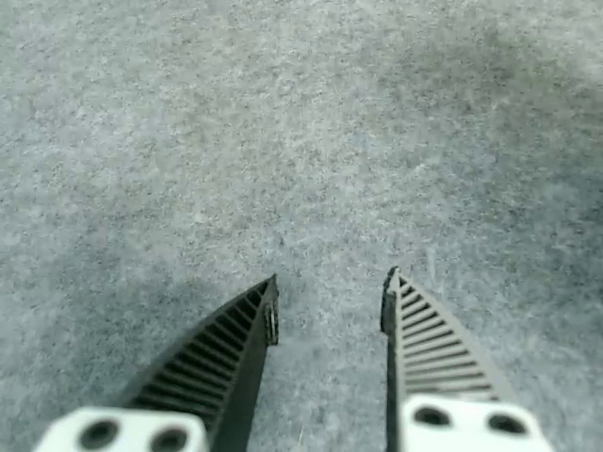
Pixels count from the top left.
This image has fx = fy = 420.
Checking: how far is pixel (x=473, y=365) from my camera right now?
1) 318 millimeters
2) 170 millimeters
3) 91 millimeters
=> 3
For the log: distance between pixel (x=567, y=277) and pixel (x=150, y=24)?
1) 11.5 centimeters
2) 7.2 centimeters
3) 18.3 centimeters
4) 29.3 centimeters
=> 4
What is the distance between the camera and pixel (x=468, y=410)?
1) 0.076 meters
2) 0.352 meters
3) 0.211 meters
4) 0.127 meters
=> 1
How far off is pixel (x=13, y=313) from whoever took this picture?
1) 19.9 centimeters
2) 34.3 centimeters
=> 1
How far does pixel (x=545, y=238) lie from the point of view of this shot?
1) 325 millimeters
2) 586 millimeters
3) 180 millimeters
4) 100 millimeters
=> 3
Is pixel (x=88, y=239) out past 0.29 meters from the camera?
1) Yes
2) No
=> 2
